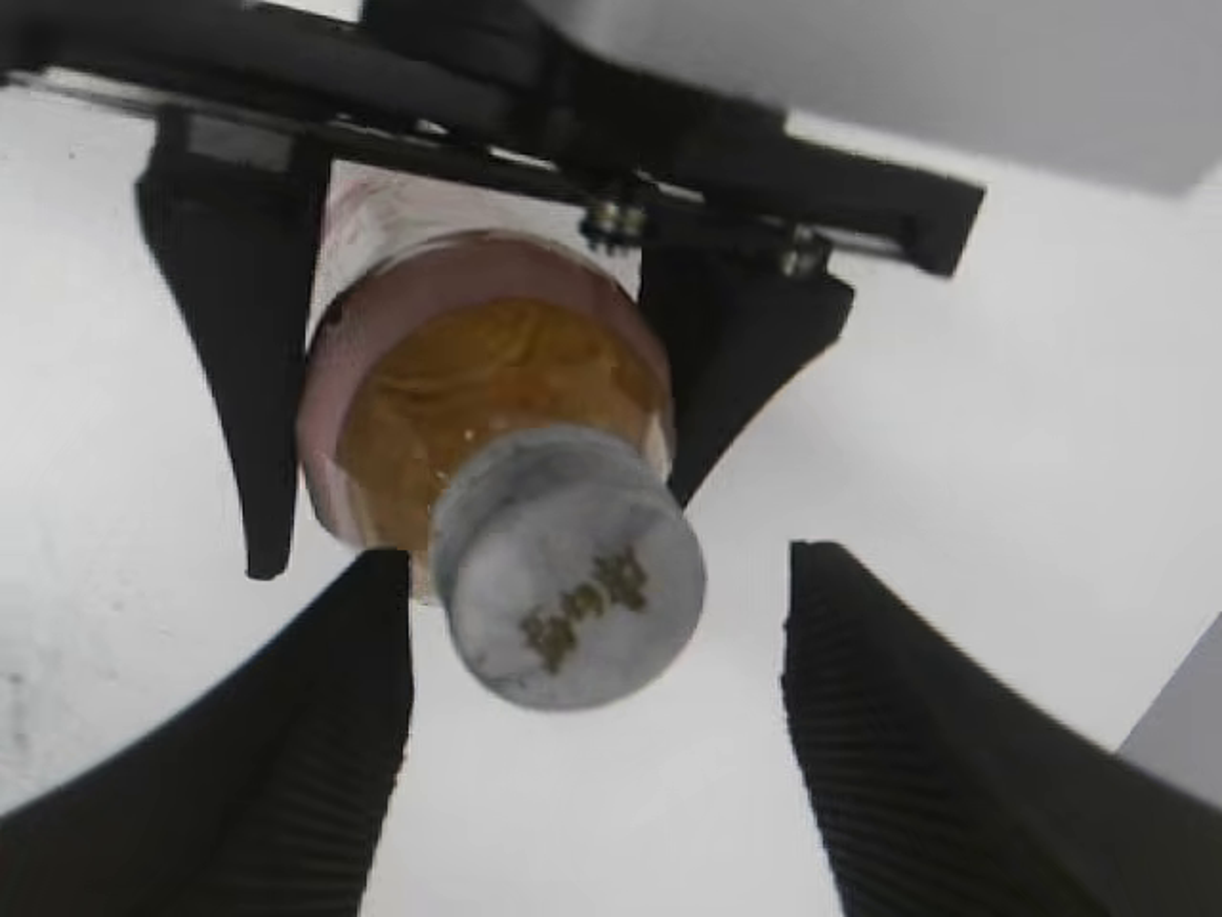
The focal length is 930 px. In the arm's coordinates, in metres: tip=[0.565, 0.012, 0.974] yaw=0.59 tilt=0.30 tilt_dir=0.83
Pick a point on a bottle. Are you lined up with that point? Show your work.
Bottle: at (480, 381)
Spot straight below the gripper: (416, 295)
Error right in the image ~ -0.013 m (measured parallel to the ground, though from here the point appears right of the landing spot)
Error up in the image ~ 0.029 m (measured parallel to the ground, though from here the point appears below the landing spot)
Image right, in the arm's axes = (cos(yaw), sin(yaw)) = (cos(0.59), sin(0.59)) = (0.831, 0.556)
Image up, in the arm's axes = (-sin(yaw), cos(yaw)) = (-0.556, 0.831)
Move = error right * image right + error up * image up = -0.013 * (0.831, 0.556) + 0.029 * (-0.556, 0.831) = (-0.027, 0.017) m
Target = tip + move = (0.565, 0.012) + (-0.027, 0.017) = (0.538, 0.029) m
Length of the move = sqrt((-0.027)**2 + 0.017**2) = 0.032 m
Lined up (within 0.02 m)? 0.032 >= 0.02, so no
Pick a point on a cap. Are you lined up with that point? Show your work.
Cap: at (568, 575)
Spot straight below the gripper: (416, 295)
Error right in the image ~ -0.010 m (measured parallel to the ground, though from here the point appears right of the landing spot)
Error up in the image ~ 0.020 m (measured parallel to the ground, though from here the point appears below the landing spot)
Image right, in the arm's axes = (cos(yaw), sin(yaw)) = (cos(0.59), sin(0.59)) = (0.831, 0.556)
Image up, in the arm's axes = (-sin(yaw), cos(yaw)) = (-0.556, 0.831)
Move = error right * image right + error up * image up = -0.010 * (0.831, 0.556) + 0.020 * (-0.556, 0.831) = (-0.019, 0.011) m
Target = tip + move = (0.565, 0.012) + (-0.019, 0.011) = (0.546, 0.023) m
Length of the move = sqrt((-0.019)**2 + 0.011**2) = 0.022 m
Lined up (within 0.02 m)? 0.022 >= 0.02, so no
